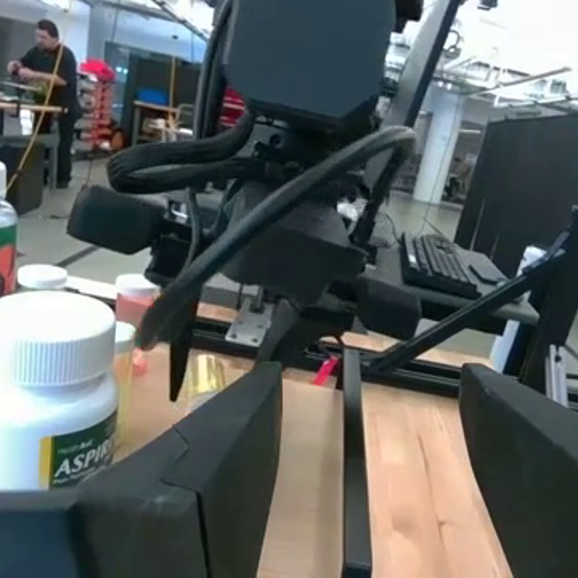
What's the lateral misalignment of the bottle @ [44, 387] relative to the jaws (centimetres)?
10.6 cm left
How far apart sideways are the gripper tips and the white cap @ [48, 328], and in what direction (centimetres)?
10.4 cm left
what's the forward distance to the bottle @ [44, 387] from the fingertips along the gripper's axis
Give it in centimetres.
Approx. 5.7 cm
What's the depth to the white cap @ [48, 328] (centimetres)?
Approx. 17.4 cm
